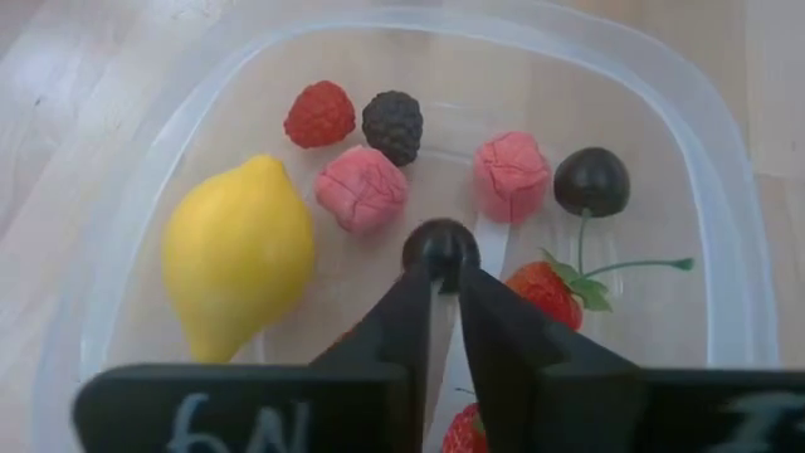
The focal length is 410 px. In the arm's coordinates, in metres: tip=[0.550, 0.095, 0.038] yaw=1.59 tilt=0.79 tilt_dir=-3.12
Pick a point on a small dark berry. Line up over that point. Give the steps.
Small dark berry: at (439, 242)
Going straight down, the gripper lands at: (431, 327)
Offset right in the image ≈ 0.000 m
Offset up in the image ≈ 0.020 m
Image right, in the arm's axes = (cos(yaw), sin(yaw)) = (cos(1.59), sin(1.59)) = (-0.019, 1.000)
Image up, in the arm's axes = (-sin(yaw), cos(yaw)) = (-1.000, -0.019)
Move = offset right × image right + offset up × image up = 0.000 × (-0.019, 1.000) + 0.020 × (-1.000, -0.019) = (-0.020, 0.000) m
New position = tip + move = (0.550, 0.095) + (-0.020, 0.000) = (0.530, 0.095) m
Length of the move = √((-0.020)² + 0.000²) = 0.02000 m
Lined up already (within 0.02 m)? 0.02000 ≥ 0.02, so no
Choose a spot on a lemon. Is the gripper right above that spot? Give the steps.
Lemon: at (239, 252)
Going straight down, the gripper lands at: (431, 327)
Offset right in the image ≈ -0.057 m
Offset up in the image ≈ 0.012 m
Image right, in the arm's axes = (cos(yaw), sin(yaw)) = (cos(1.59), sin(1.59)) = (-0.019, 1.000)
Image up, in the arm's axes = (-sin(yaw), cos(yaw)) = (-1.000, -0.019)
Move = offset right × image right + offset up × image up = -0.057 × (-0.019, 1.000) + 0.012 × (-1.000, -0.019) = (-0.011, -0.057) m
New position = tip + move = (0.550, 0.095) + (-0.011, -0.057) = (0.539, 0.038) m
Length of the move = √((-0.011)² + (-0.057)²) = 0.058 m
Lined up (within 0.02 m)? 0.058 ≥ 0.02, so no
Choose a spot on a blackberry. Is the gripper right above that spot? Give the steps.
Blackberry: at (393, 123)
Going straight down, the gripper lands at: (431, 327)
Offset right in the image ≈ -0.015 m
Offset up in the image ≈ 0.066 m
Image right, in the arm's axes = (cos(yaw), sin(yaw)) = (cos(1.59), sin(1.59)) = (-0.019, 1.000)
Image up, in the arm's axes = (-sin(yaw), cos(yaw)) = (-1.000, -0.019)
Move = offset right × image right + offset up × image up = -0.015 × (-0.019, 1.000) + 0.066 × (-1.000, -0.019) = (-0.066, -0.016) m
New position = tip + move = (0.550, 0.095) + (-0.066, -0.016) = (0.484, 0.079) m
Length of the move = √((-0.066)² + (-0.016)²) = 0.068 m
Lined up (within 0.02 m)? 0.068 ≥ 0.02, so no
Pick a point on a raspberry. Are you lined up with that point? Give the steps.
Raspberry: at (318, 113)
Going straight down, the gripper lands at: (431, 327)
Offset right in the image ≈ -0.042 m
Offset up in the image ≈ 0.071 m
Image right, in the arm's axes = (cos(yaw), sin(yaw)) = (cos(1.59), sin(1.59)) = (-0.019, 1.000)
Image up, in the arm's axes = (-sin(yaw), cos(yaw)) = (-1.000, -0.019)
Move = offset right × image right + offset up × image up = -0.042 × (-0.019, 1.000) + 0.071 × (-1.000, -0.019) = (-0.070, -0.043) m
New position = tip + move = (0.550, 0.095) + (-0.070, -0.043) = (0.480, 0.052) m
Length of the move = √((-0.070)² + (-0.043)²) = 0.082 m
Lined up (within 0.02 m)? 0.082 ≥ 0.02, so no
